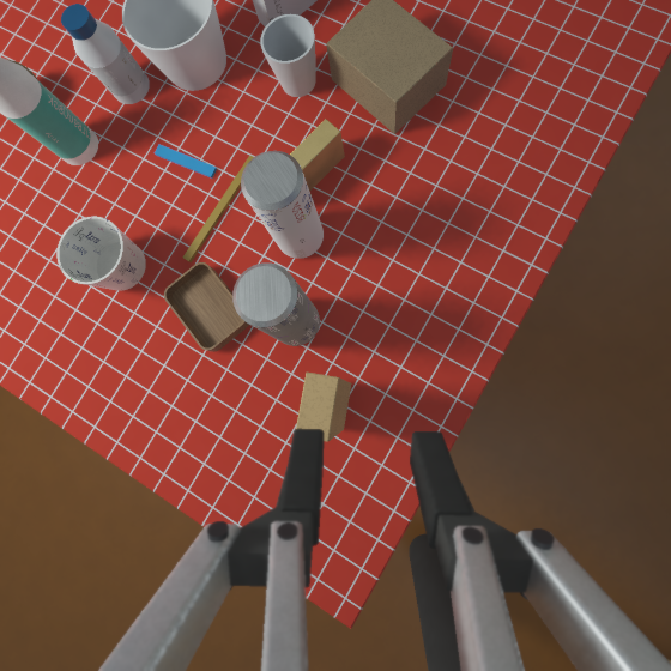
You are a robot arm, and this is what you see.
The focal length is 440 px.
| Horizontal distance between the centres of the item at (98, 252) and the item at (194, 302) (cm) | 12 |
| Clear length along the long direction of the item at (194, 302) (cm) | 8 |
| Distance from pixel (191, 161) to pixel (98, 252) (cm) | 15 |
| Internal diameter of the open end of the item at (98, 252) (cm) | 7 |
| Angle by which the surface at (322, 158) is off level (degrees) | 89 |
